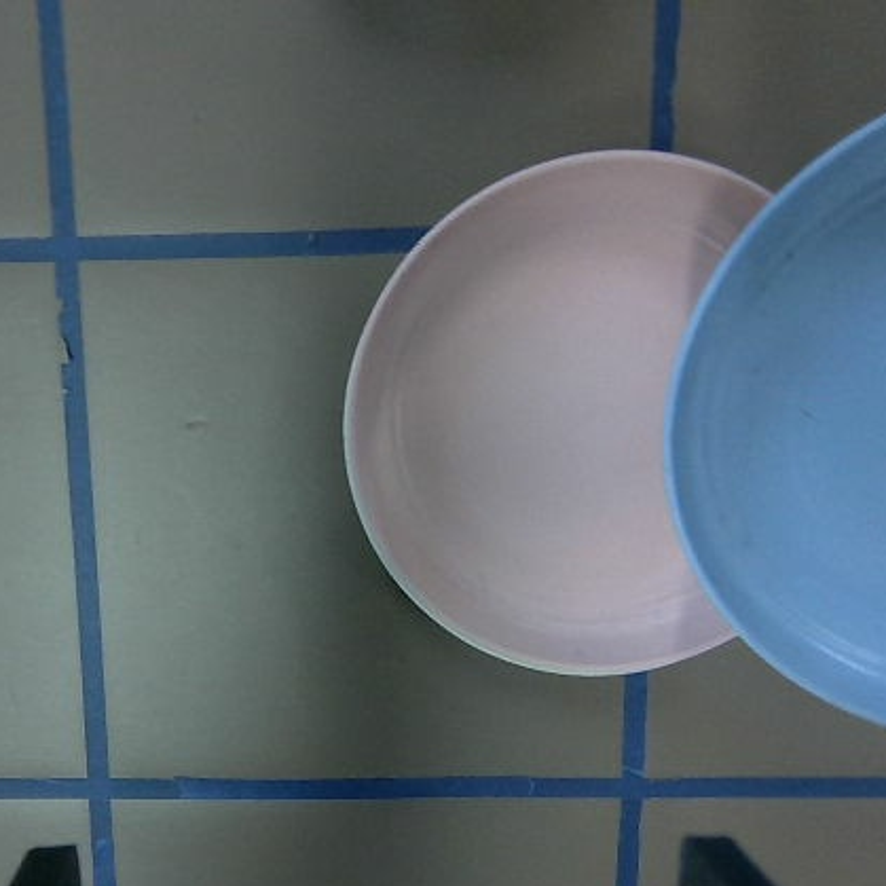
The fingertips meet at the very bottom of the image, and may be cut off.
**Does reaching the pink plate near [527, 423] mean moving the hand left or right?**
Right

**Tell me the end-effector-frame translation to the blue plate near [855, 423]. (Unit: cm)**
Right: 19.3 cm; up: 6.8 cm; forward: 20.7 cm

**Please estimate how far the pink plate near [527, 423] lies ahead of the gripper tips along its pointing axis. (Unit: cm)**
26.1 cm

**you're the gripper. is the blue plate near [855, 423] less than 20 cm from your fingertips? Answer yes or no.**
No

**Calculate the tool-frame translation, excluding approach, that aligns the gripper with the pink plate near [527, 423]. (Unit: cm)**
Right: 8.4 cm; up: 6.7 cm

